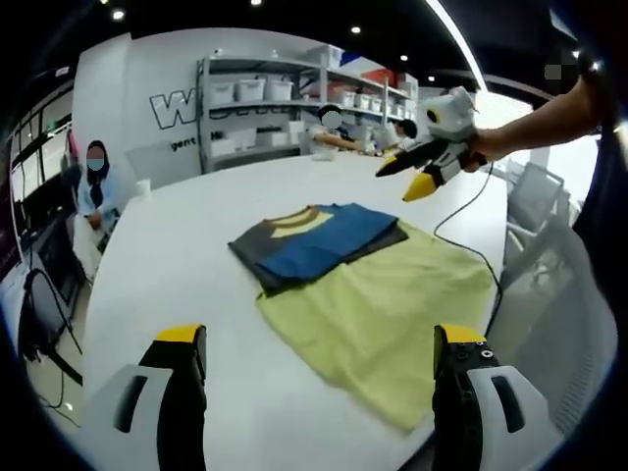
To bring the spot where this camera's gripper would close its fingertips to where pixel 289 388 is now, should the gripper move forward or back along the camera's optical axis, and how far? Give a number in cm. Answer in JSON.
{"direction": "forward", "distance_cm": 3.4}

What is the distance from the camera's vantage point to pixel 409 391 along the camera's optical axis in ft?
0.48

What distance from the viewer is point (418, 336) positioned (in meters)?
0.20

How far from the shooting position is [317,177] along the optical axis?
2.624ft

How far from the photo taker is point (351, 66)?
3092 millimetres

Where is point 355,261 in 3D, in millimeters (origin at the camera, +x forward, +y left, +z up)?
(334, -61, -42)

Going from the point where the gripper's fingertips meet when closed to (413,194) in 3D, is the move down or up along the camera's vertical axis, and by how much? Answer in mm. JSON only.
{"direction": "up", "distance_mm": 100}

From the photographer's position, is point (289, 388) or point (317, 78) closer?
point (289, 388)

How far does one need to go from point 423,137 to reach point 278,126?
292.5 cm

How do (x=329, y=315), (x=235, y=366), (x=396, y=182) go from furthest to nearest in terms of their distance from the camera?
(x=396, y=182) → (x=329, y=315) → (x=235, y=366)

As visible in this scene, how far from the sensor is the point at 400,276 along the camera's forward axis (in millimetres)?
296

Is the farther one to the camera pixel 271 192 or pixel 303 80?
pixel 303 80

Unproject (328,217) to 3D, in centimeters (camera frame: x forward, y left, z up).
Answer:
(46.9, -2.3, 4.1)

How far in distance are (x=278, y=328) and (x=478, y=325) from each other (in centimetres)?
26.8

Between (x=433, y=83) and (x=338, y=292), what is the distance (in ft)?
21.37

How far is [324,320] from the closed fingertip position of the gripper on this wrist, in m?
0.12

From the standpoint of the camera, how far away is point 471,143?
22.3 cm

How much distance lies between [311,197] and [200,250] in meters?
0.34

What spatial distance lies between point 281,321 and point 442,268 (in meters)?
0.27

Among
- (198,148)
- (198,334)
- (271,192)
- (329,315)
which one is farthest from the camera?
(198,148)

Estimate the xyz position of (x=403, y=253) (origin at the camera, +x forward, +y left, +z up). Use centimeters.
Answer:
(35.2, -15.4, -3.3)

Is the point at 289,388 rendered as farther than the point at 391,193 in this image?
No

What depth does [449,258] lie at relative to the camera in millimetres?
332

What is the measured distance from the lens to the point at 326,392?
0.512 ft

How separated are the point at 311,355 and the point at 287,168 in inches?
34.88

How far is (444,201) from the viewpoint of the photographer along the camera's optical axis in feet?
1.99

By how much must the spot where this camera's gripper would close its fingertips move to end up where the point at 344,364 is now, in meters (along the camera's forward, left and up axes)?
(0.054, -0.029, -0.078)
